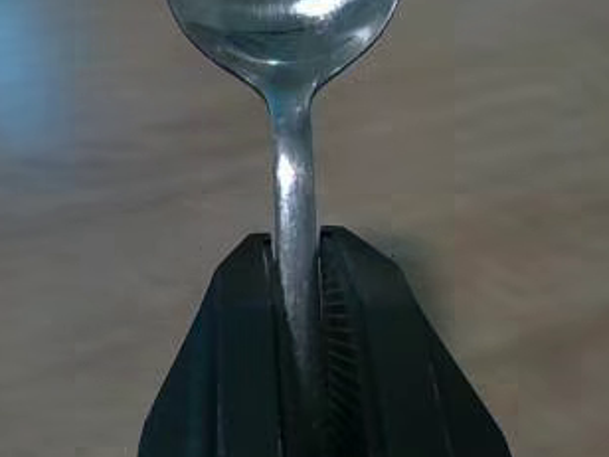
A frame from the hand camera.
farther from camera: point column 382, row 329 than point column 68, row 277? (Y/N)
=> N
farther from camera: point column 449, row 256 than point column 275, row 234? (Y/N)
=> Y
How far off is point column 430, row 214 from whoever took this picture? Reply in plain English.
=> Close to 0.218 metres.
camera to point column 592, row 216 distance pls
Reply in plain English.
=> Close to 0.219 metres.
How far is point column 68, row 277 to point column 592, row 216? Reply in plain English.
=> About 0.135 metres, straight-line.
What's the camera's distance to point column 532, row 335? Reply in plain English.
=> Estimated at 0.192 metres.
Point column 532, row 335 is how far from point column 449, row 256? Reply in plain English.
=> It's about 0.028 metres.
